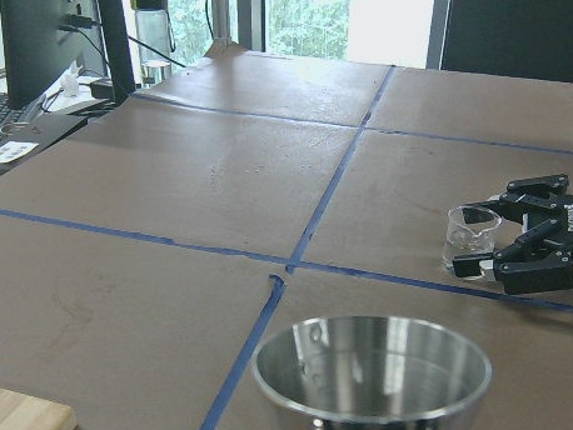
[request] Which one is deeper in the image, pixel x=436, y=176 or pixel x=49, y=5?
[reply] pixel x=49, y=5
[request] please estimate depth for pixel x=134, y=168
I need it in cm. Leave out the unit.
[reply] 77.4
[request] How much more remote from the camera is pixel x=35, y=298 than pixel x=477, y=423? I need it in cm. Leave out the unit.
[reply] 13.0
